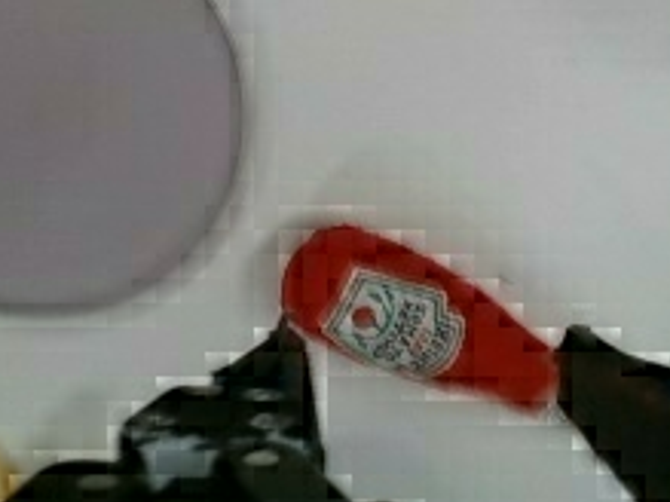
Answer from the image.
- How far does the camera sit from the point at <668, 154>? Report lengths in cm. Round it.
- about 60 cm
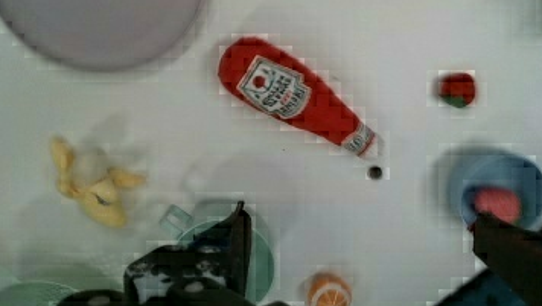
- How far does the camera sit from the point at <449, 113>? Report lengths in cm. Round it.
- about 55 cm
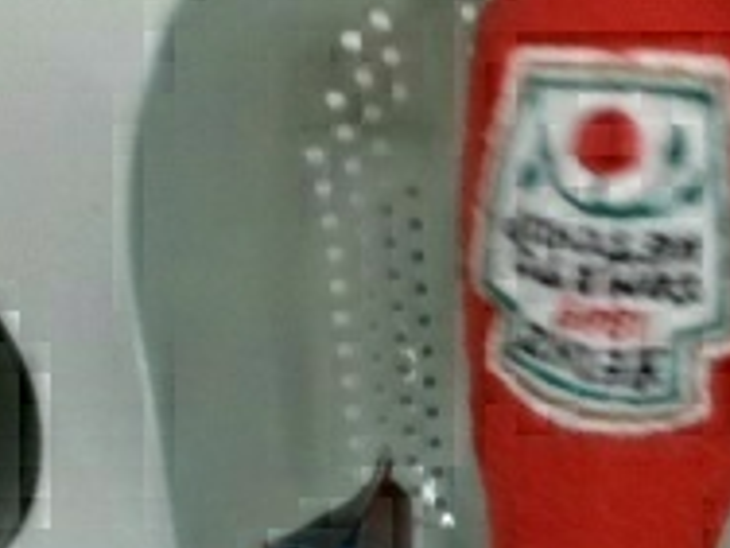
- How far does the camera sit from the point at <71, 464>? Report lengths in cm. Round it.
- about 30 cm
